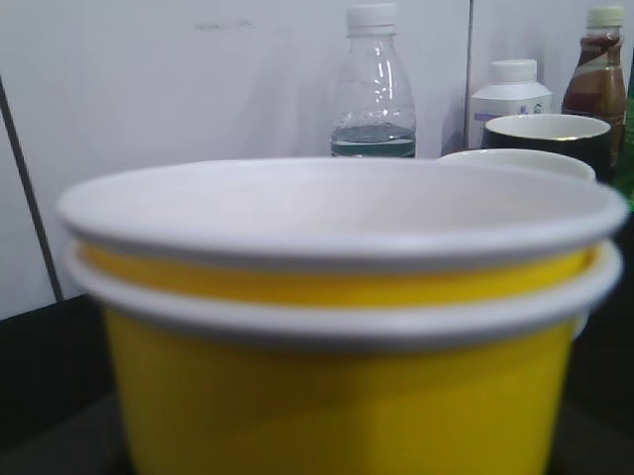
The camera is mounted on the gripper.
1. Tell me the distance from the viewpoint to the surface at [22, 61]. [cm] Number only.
29.5
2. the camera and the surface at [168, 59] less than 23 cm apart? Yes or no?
No
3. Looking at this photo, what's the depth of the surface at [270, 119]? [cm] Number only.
39.4
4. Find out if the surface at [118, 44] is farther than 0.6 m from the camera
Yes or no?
No
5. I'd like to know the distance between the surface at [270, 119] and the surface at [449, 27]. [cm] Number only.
17.8
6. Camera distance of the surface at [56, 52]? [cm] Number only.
30.4
